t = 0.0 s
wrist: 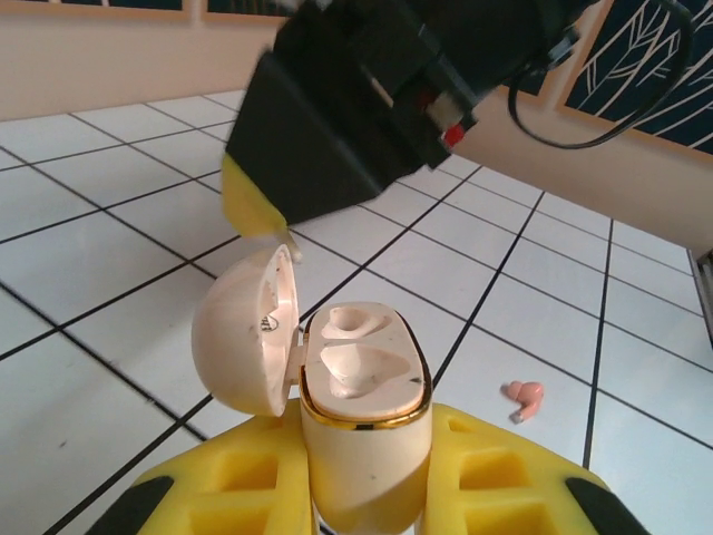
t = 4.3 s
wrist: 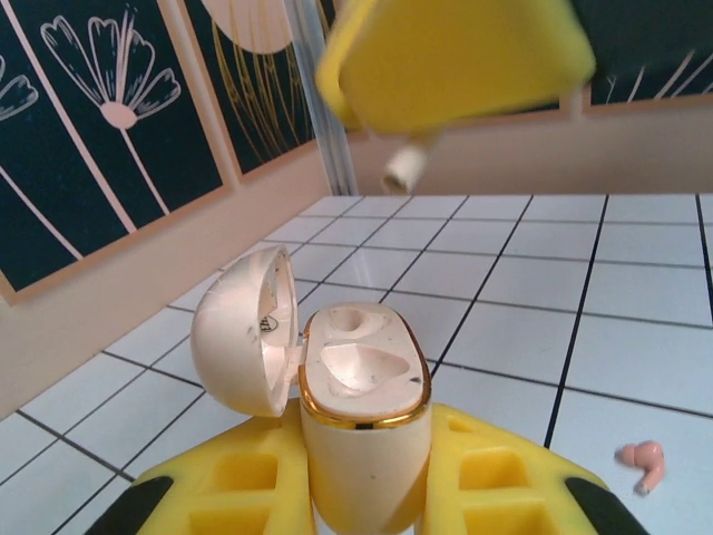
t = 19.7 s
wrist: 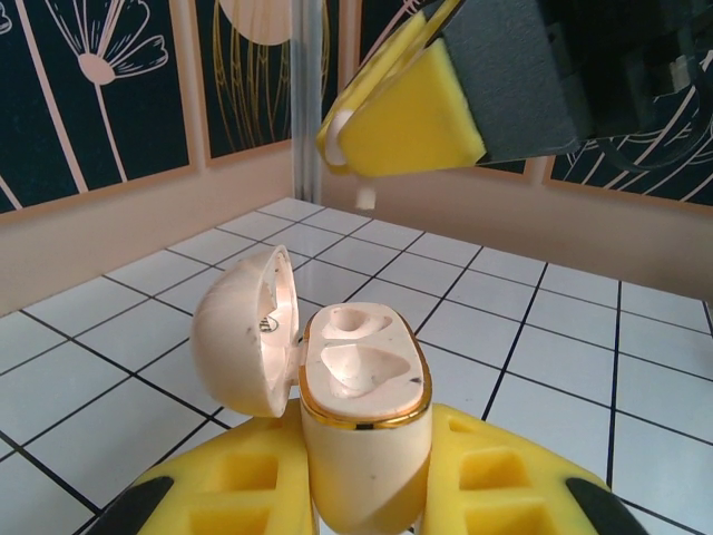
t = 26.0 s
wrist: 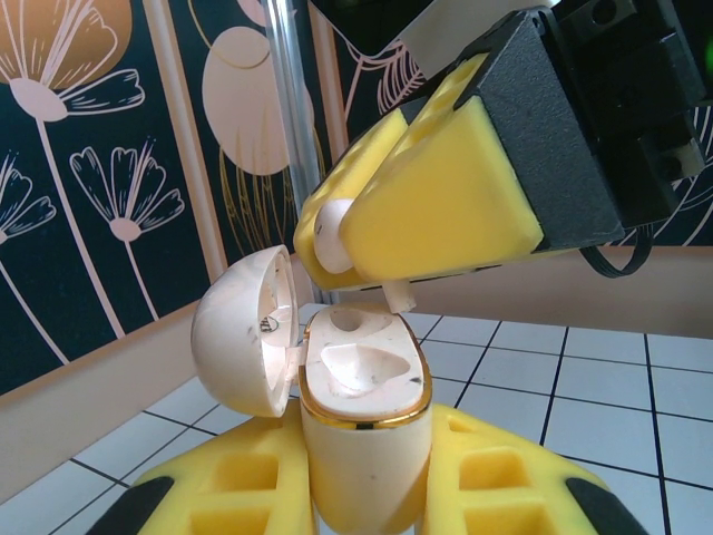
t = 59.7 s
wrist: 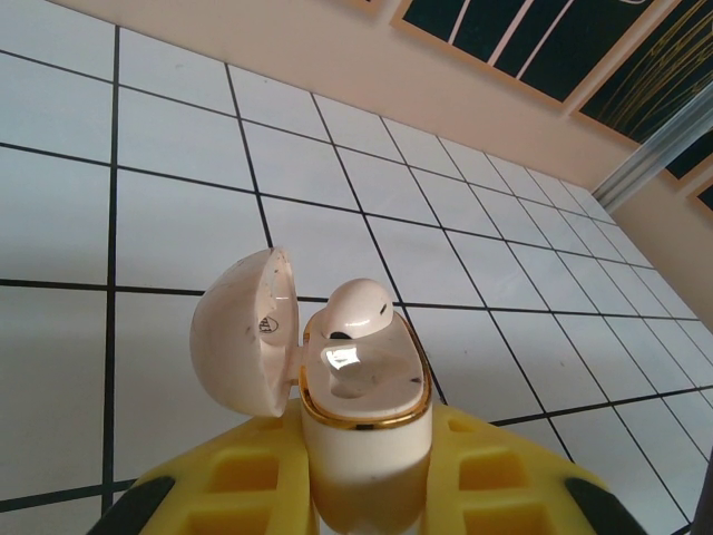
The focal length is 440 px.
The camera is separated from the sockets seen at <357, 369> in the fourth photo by 8.1cm.
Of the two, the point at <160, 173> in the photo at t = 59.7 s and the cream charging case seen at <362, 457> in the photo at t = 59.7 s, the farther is the point at <160, 173> in the photo at t = 59.7 s.
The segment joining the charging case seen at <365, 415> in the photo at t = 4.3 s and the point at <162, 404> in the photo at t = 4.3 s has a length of 41.8cm.
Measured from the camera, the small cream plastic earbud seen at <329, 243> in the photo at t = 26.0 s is 9.8cm away.
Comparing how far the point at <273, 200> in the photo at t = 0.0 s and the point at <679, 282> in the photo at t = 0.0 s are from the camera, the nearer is the point at <273, 200> in the photo at t = 0.0 s.
